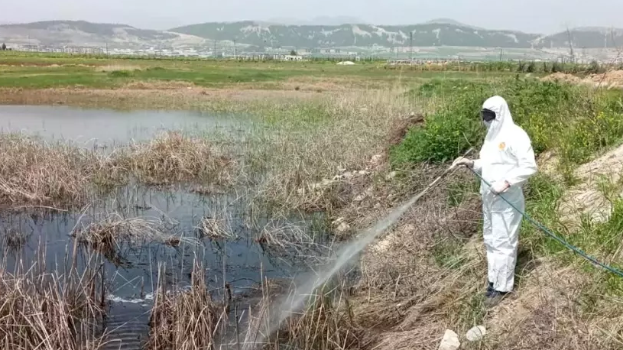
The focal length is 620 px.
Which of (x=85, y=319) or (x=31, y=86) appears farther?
(x=31, y=86)

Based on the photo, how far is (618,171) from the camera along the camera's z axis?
877cm

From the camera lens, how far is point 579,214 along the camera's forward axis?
8.19 m

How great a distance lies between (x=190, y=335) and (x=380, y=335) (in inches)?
99.0

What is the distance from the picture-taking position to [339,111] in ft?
71.7

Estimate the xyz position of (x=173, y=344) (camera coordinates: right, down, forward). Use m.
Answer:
(-1.51, 1.86, 6.78)

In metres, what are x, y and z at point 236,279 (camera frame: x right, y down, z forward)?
(-1.15, 1.61, 9.54)

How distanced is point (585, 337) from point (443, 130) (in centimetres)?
711

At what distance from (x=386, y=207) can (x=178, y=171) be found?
695 centimetres

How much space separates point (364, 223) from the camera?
1119 cm

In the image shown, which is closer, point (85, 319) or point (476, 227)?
point (85, 319)

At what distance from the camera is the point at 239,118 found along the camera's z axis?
25071 mm

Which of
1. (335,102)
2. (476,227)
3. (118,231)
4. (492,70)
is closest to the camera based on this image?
(476,227)

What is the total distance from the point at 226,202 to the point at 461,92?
22.5ft

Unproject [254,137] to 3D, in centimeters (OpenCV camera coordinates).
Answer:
(-175, -115, 1904)

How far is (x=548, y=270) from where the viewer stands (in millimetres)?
6900

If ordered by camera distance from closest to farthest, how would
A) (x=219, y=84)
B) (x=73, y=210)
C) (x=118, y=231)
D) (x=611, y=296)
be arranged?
(x=611, y=296) → (x=118, y=231) → (x=73, y=210) → (x=219, y=84)

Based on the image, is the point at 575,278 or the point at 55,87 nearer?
the point at 575,278

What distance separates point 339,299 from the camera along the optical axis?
7.97 m

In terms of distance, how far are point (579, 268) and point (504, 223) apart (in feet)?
2.98

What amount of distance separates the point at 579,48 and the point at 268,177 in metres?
7.21

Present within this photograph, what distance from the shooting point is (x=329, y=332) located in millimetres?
6914

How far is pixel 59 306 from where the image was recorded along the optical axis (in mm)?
6262
